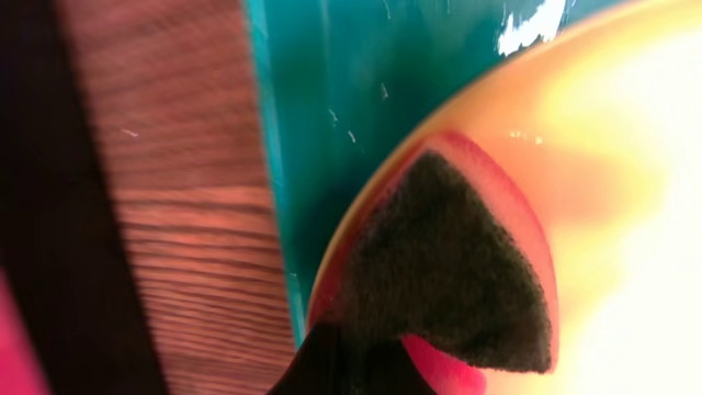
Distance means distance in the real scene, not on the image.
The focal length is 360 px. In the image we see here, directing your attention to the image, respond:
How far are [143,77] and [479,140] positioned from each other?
4.16 inches

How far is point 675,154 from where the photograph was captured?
0.081 metres

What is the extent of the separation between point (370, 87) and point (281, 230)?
0.184 ft

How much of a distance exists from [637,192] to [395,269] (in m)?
0.064

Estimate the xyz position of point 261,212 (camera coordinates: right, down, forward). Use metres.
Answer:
(-0.030, 0.005, 0.120)

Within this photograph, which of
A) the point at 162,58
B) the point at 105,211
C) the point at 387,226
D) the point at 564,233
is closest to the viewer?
the point at 387,226

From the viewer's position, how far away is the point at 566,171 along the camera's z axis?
87 mm

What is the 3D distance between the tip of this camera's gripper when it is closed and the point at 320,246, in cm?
2.7

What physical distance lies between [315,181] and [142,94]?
0.066 m

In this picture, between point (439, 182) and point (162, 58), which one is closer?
point (439, 182)

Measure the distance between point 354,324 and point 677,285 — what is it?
84 mm

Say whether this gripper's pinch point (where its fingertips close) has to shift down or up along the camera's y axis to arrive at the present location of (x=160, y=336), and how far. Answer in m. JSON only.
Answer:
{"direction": "down", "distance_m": 0.024}

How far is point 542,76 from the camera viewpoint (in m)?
0.083

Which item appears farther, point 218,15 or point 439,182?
point 218,15

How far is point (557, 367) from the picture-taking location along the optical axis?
10.3 centimetres

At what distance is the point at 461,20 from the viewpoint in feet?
0.281

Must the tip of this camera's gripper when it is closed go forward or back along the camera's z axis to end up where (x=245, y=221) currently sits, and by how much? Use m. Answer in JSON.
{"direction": "forward", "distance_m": 0.027}

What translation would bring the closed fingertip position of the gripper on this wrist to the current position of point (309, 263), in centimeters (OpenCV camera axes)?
(-1.3, -1.2, 2.2)

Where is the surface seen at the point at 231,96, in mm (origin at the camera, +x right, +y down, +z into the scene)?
(-37, -32, 110)

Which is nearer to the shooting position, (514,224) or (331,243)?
(514,224)

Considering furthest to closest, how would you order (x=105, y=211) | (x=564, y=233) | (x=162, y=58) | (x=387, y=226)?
(x=105, y=211) > (x=162, y=58) > (x=564, y=233) > (x=387, y=226)

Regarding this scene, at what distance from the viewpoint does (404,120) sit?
9.4cm

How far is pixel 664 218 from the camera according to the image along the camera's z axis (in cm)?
8.5

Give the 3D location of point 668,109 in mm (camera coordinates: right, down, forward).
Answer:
(71, -20, 79)

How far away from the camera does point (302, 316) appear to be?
12.9 cm

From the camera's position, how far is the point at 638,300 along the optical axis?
0.092m

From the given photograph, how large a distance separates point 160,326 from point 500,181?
0.466 ft
